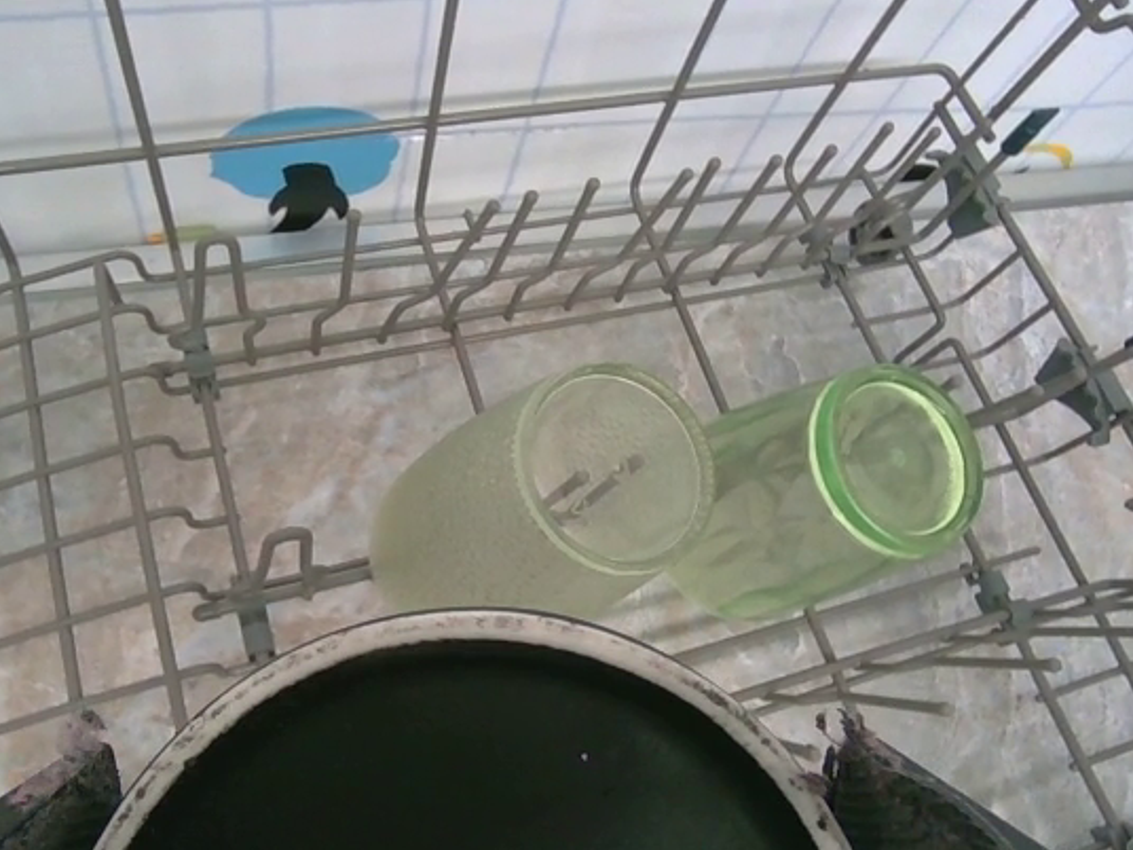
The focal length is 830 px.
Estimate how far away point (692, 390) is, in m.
0.41
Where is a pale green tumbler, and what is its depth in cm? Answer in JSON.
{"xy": [565, 493], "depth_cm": 20.8}
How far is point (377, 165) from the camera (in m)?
0.42
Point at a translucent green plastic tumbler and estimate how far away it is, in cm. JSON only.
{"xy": [848, 476], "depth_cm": 25.5}
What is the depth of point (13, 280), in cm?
33.7
